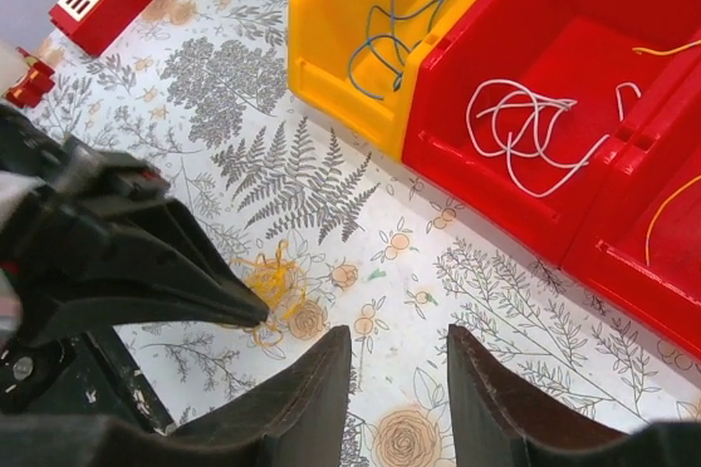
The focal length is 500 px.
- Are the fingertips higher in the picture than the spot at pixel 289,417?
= yes
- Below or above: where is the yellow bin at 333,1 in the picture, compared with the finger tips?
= above
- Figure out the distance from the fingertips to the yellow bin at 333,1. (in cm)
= 28.7
